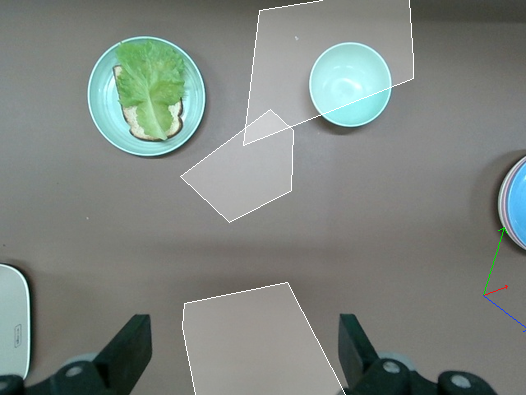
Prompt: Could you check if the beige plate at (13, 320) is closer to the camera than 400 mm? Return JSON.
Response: {"result": false}

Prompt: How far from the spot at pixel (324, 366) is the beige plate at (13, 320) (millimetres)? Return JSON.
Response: {"result_mm": 568}

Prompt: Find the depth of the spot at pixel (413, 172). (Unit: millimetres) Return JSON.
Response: {"result_mm": 577}

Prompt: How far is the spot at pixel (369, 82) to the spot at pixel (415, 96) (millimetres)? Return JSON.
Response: {"result_mm": 91}

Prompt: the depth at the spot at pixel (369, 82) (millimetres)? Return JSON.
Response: {"result_mm": 552}

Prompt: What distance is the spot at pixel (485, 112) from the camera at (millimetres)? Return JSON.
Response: {"result_mm": 573}

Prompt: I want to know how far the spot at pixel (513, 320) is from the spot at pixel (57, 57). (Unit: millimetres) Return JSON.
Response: {"result_mm": 965}

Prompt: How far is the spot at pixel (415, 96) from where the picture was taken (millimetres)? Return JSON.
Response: {"result_mm": 570}

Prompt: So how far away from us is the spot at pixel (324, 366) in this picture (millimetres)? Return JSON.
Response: {"result_mm": 596}

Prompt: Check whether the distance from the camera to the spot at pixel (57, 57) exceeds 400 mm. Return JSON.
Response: {"result": true}

